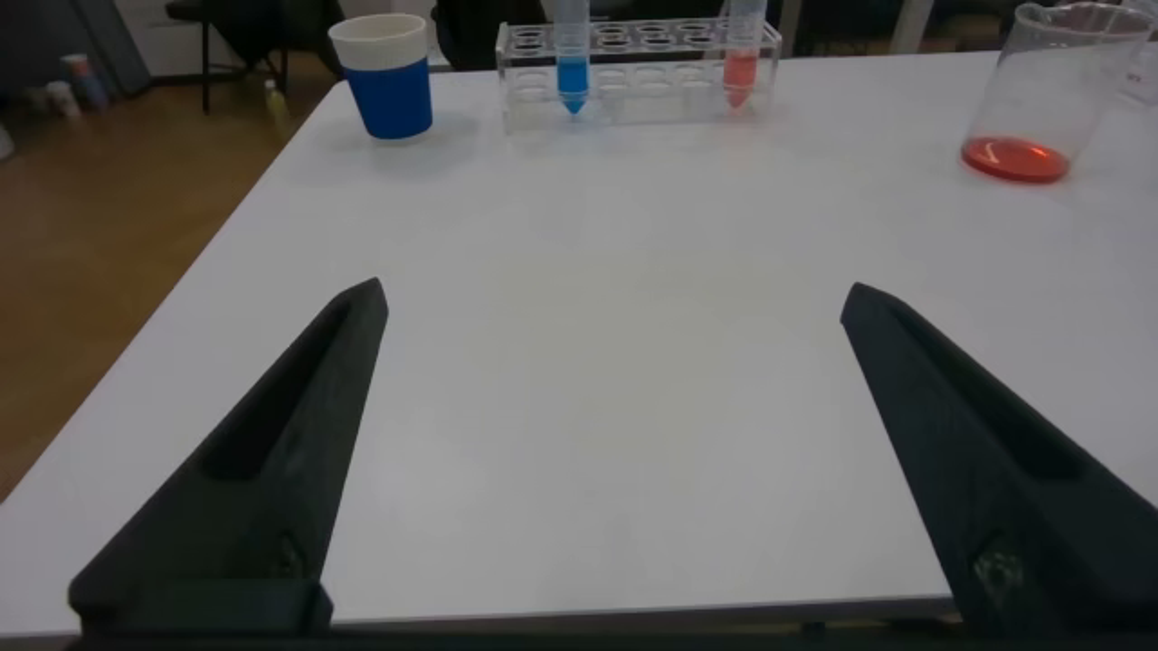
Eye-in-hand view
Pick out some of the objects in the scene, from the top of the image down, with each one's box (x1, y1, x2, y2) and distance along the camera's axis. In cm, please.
1. tube with blue liquid: [554, 0, 590, 114], 47.9 cm
2. tube with red liquid: [724, 0, 767, 108], 50.9 cm
3. clear beaker: [961, 2, 1154, 183], 38.0 cm
4. blue and white cup: [329, 14, 432, 139], 45.0 cm
5. clear test tube rack: [496, 18, 782, 134], 55.9 cm
6. yellow bottle: [264, 80, 293, 141], 212.0 cm

